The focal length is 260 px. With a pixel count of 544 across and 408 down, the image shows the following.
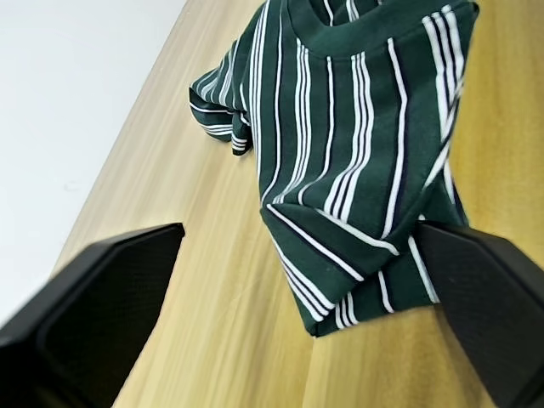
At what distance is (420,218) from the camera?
0.325ft

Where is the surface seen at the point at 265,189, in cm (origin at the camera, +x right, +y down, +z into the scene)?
(-0.7, -2.0, 17.5)

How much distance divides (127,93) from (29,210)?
0.35 metres

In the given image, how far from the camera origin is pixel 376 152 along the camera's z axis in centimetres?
11.9

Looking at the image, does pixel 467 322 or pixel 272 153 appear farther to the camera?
pixel 272 153

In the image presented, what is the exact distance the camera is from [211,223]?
0.741 feet

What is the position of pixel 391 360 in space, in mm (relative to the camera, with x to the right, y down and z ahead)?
(44, 54, 97)

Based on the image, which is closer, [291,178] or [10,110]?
[291,178]

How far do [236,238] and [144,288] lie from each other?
12.3cm

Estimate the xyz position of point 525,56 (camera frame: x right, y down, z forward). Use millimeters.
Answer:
(102, -66, 102)

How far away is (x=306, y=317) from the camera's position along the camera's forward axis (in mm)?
121

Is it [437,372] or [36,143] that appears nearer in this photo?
[437,372]

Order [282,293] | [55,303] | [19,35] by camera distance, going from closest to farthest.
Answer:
[55,303]
[282,293]
[19,35]

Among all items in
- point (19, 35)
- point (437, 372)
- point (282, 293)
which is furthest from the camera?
point (19, 35)

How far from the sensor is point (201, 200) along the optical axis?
0.836 feet

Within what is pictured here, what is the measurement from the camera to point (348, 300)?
0.366 feet

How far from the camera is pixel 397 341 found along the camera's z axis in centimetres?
9.8

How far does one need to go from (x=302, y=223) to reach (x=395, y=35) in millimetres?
100

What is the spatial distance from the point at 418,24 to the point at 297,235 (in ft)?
0.36

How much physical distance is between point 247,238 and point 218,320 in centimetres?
5.8

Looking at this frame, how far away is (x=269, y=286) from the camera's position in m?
0.15

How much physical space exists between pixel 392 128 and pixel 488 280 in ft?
0.27

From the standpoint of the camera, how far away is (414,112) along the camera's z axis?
0.372ft
